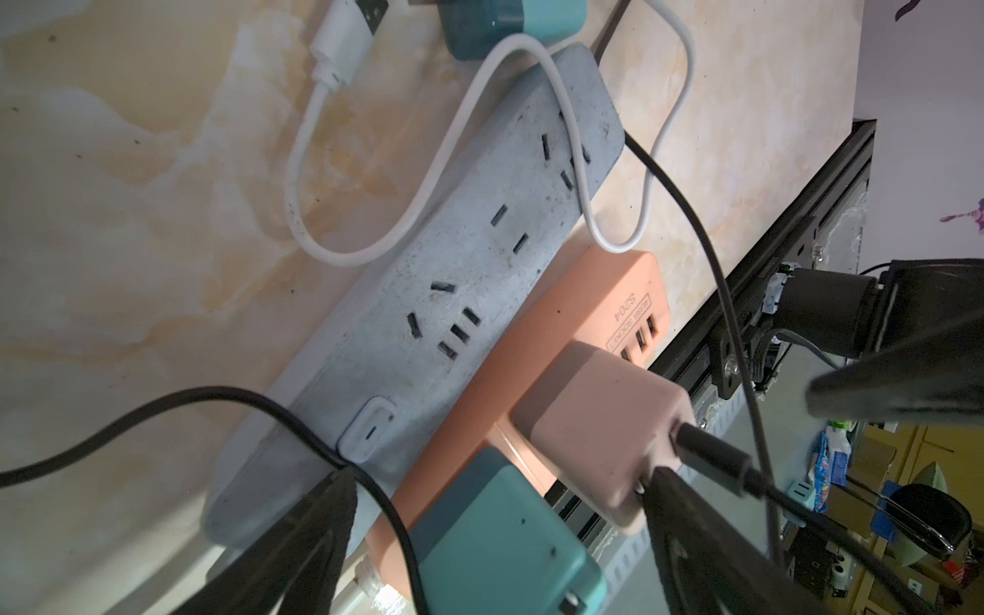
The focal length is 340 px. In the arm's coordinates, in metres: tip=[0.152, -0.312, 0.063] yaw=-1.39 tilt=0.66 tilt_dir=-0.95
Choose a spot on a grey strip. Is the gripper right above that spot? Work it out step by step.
Grey strip: at (480, 267)
Where the gripper would land: (445, 440)
Gap right in the image: about 0.011 m
Gap up in the image: about 0.056 m
Image right, in the arm's axes = (cos(yaw), sin(yaw)) = (cos(-1.39), sin(-1.39)) = (0.180, -0.984)
Image up, in the arm's axes = (-sin(yaw), cos(yaw)) = (0.984, 0.180)
Move = gap right * image right + gap up * image up = 0.011 * (0.180, -0.984) + 0.056 * (0.984, 0.180) = (0.057, -0.001) m
Target = tip + move = (0.152, -0.312) + (0.057, -0.001) = (0.209, -0.313) m
Distance to move = sqrt(0.057^2 + (-0.001)^2) = 0.057 m
Lined up (within 0.02 m)? 0.057 >= 0.02, so no
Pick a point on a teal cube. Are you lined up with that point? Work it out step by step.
Teal cube: at (506, 531)
Where the gripper would land: (445, 440)
Gap right in the image: about 0.001 m
Gap up in the image: about -0.008 m
Image right, in the arm's axes = (cos(yaw), sin(yaw)) = (cos(-1.39), sin(-1.39)) = (0.180, -0.984)
Image up, in the arm's axes = (-sin(yaw), cos(yaw)) = (0.984, 0.180)
Move = gap right * image right + gap up * image up = 0.001 * (0.180, -0.984) + (-0.008) * (0.984, 0.180) = (-0.008, -0.002) m
Target = tip + move = (0.152, -0.312) + (-0.008, -0.002) = (0.144, -0.314) m
Distance to move = sqrt((-0.008)^2 + (-0.002)^2) = 0.008 m
Lined up (within 0.02 m)? 0.008 < 0.02, so yes
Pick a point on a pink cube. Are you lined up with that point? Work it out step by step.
Pink cube: at (600, 426)
Where the gripper would land: (445, 440)
Gap right in the image: about 0.033 m
Gap up in the image: about 0.012 m
Image right, in the arm's axes = (cos(yaw), sin(yaw)) = (cos(-1.39), sin(-1.39)) = (0.180, -0.984)
Image up, in the arm's axes = (-sin(yaw), cos(yaw)) = (0.984, 0.180)
Move = gap right * image right + gap up * image up = 0.033 * (0.180, -0.984) + 0.012 * (0.984, 0.180) = (0.018, -0.030) m
Target = tip + move = (0.152, -0.312) + (0.018, -0.030) = (0.170, -0.342) m
Distance to move = sqrt(0.018^2 + (-0.030)^2) = 0.035 m
Lined up (within 0.02 m)? 0.035 >= 0.02, so no
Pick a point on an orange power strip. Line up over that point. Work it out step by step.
Orange power strip: at (595, 319)
Where the gripper would land: (445, 440)
Gap right in the image: about 0.066 m
Gap up in the image: about 0.032 m
Image right, in the arm's axes = (cos(yaw), sin(yaw)) = (cos(-1.39), sin(-1.39)) = (0.180, -0.984)
Image up, in the arm's axes = (-sin(yaw), cos(yaw)) = (0.984, 0.180)
Move = gap right * image right + gap up * image up = 0.066 * (0.180, -0.984) + 0.032 * (0.984, 0.180) = (0.043, -0.059) m
Target = tip + move = (0.152, -0.312) + (0.043, -0.059) = (0.195, -0.371) m
Distance to move = sqrt(0.043^2 + (-0.059)^2) = 0.073 m
Lined up before the move (within 0.02 m)? 0.073 >= 0.02, so no
